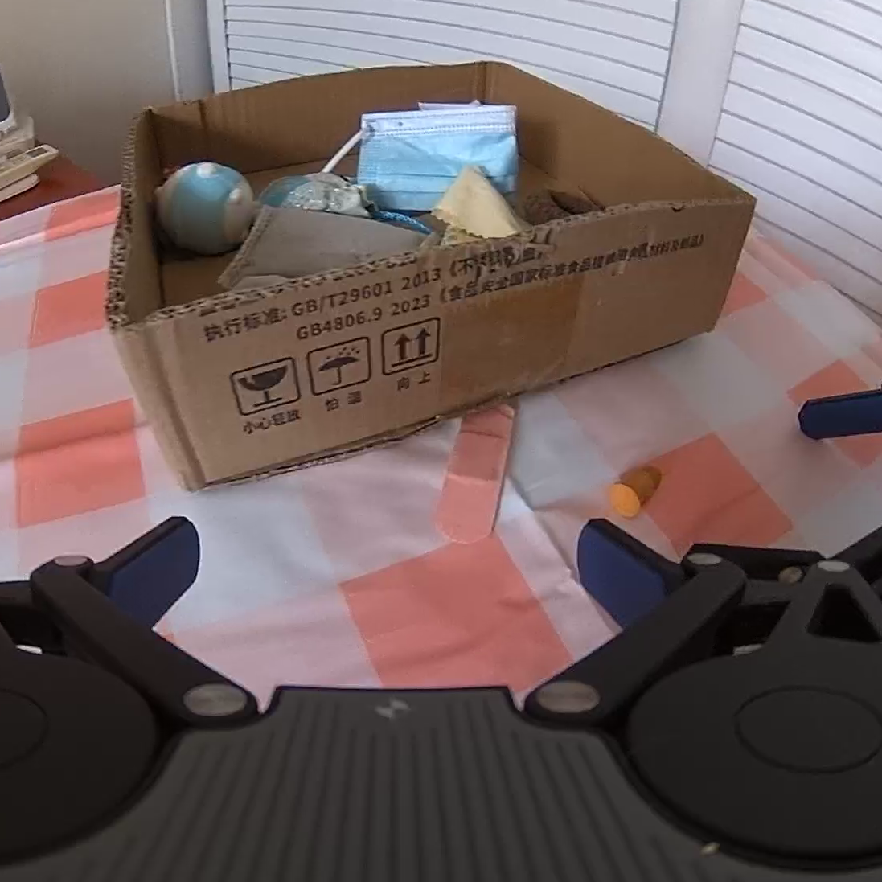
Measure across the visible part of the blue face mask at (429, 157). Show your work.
True size ≈ 8.6 cm
Opposite edges: (358, 162), (517, 153)
Size in the image = √((517 − 358)² + (162 − 153)²) = 159 px
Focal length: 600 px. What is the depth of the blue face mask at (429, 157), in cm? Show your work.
Distance from the camera = focal length × true size / size in the image = 600 × 8.6 / 159 = 32.5 cm
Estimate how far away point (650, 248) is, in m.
0.21
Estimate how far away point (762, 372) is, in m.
0.26
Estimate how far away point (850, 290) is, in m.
0.38
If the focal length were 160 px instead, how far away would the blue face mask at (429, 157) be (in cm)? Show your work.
Distance from the camera = focal length × true size / size in the image = 160 × 8.6 / 159 = 8.7 cm
